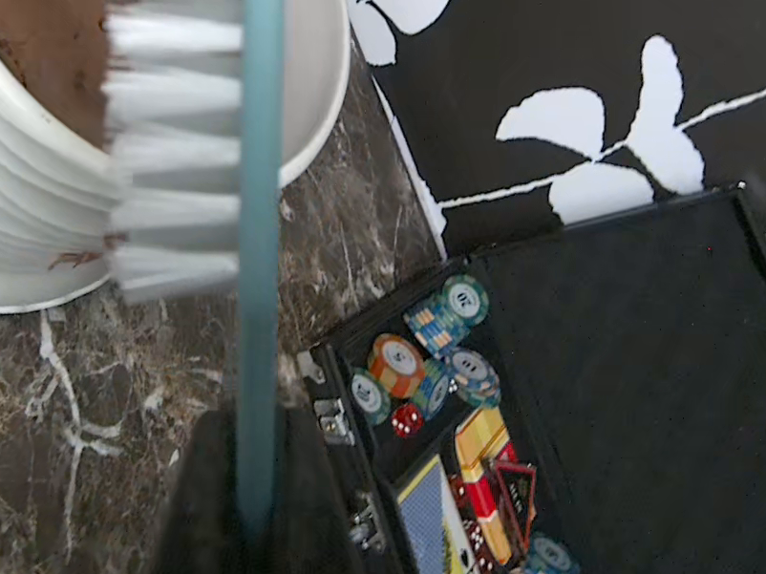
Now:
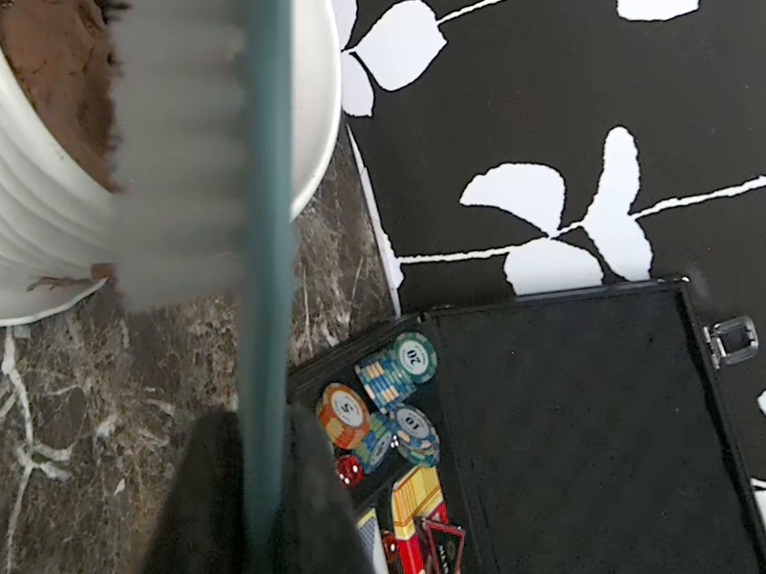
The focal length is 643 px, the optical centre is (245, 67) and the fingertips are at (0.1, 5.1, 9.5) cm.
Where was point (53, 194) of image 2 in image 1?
[52, 164]
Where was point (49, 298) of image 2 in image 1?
[75, 277]
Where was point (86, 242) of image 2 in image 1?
[97, 210]
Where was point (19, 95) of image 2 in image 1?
out of view
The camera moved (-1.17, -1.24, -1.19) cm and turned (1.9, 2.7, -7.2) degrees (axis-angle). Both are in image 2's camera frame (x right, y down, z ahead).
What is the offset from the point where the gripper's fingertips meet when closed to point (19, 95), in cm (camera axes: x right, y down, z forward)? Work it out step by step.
Match in image 1: out of view, so can't triangulate
Depth by eye ≈ 18.5 cm
Right of the camera = (x − centre x) × depth ÷ focal length = (19 − 245) × 18.5 ÷ 643 = -6.5 cm
Down from the camera = (y − centre y) × depth ÷ focal length = (95 − 67) × 18.5 ÷ 643 = 0.8 cm
From the fingertips = (right, down, depth) − fingertips = (-6.5, 0.8, 18.5) − (0.1, 5.1, 9.5) = (-6.6, -4.3, 9.0) cm
Between the fingers? no
